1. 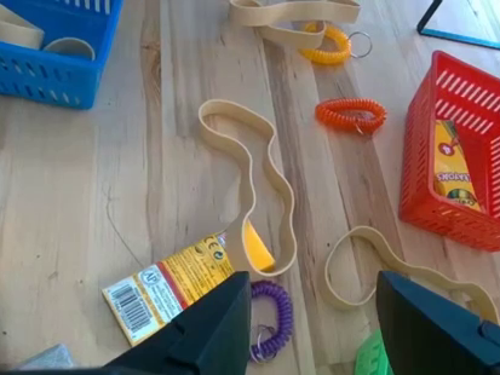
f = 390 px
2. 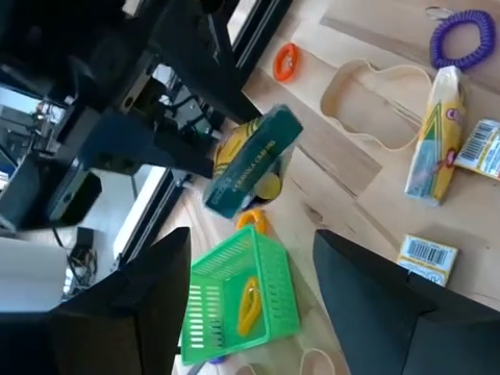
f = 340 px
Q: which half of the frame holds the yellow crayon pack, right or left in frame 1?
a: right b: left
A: b
